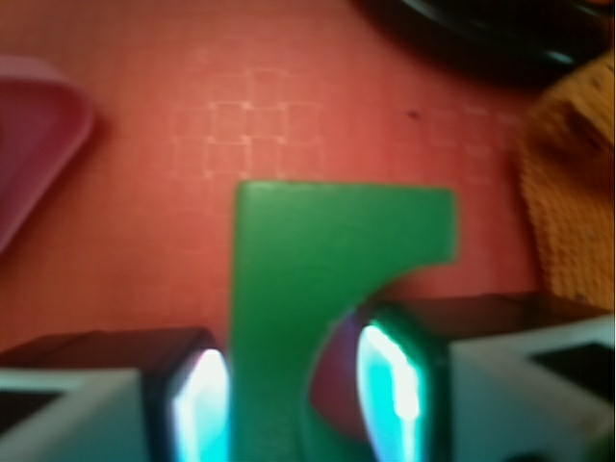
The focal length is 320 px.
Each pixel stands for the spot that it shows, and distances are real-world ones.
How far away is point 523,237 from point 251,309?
62 millimetres

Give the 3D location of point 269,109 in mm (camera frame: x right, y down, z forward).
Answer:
(-5, -29, 72)

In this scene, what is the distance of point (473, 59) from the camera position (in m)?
0.071

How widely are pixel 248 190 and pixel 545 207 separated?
0.063 m

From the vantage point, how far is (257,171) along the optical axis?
0.232ft

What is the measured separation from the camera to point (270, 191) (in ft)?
0.226

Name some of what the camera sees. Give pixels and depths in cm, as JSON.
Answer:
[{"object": "block", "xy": [318, 279], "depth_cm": 6.7}]

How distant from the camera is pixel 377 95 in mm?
71

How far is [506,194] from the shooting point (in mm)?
68

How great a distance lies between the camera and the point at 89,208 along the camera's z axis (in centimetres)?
7.2

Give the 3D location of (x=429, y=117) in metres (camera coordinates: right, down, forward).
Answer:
(0.031, -0.027, 0.071)

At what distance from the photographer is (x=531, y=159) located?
0.062 meters

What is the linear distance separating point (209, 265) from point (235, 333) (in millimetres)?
16

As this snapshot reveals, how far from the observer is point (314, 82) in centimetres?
7.2
